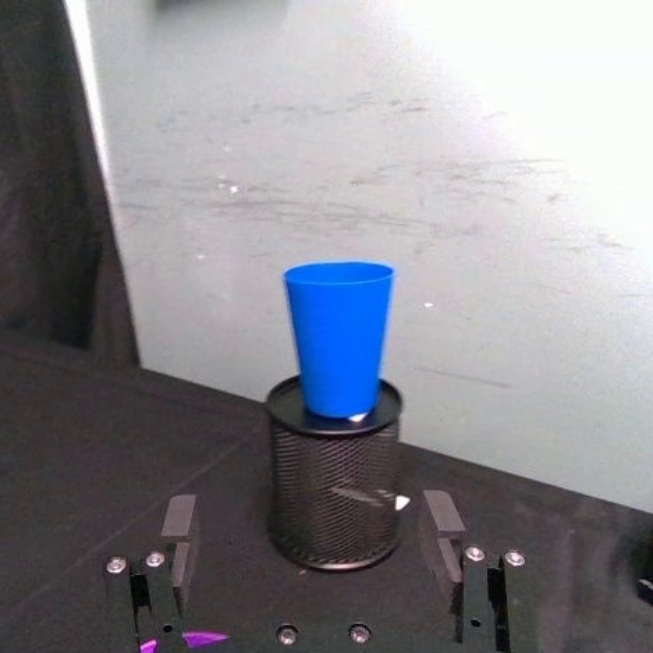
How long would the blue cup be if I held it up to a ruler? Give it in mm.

96 mm.

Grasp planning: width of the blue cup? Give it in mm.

49 mm.

